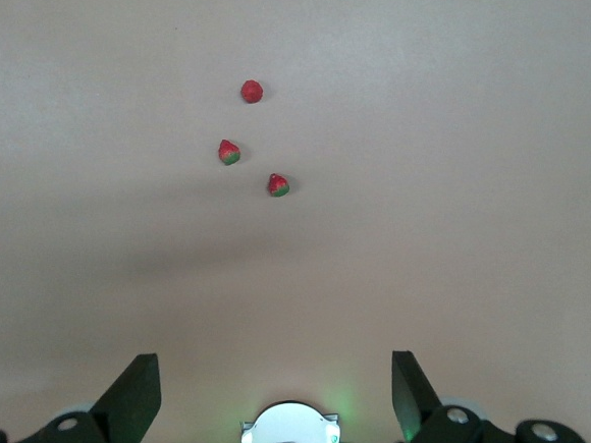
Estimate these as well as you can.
The z-distance from the camera to the point at (66, 185) is 0.643 metres.
The segment joining the point at (535, 173) and the point at (250, 77) has a length of 0.482 metres.
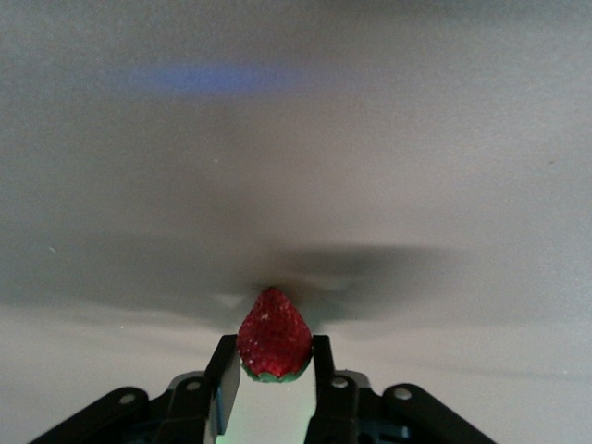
The z-distance from the camera to the point at (52, 309) is 0.173 metres.
The segment joining the point at (551, 219) and the point at (126, 247) has a length of 0.148 metres.
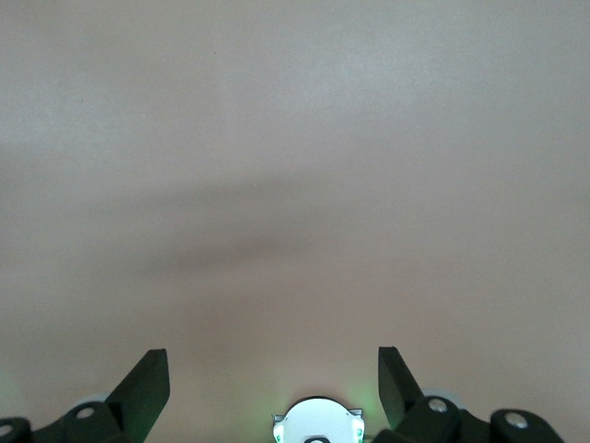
The z-distance from the camera to the point at (465, 78) is 0.560 metres.
The segment joining the point at (284, 377) and the point at (465, 78) has a length of 0.639 metres.
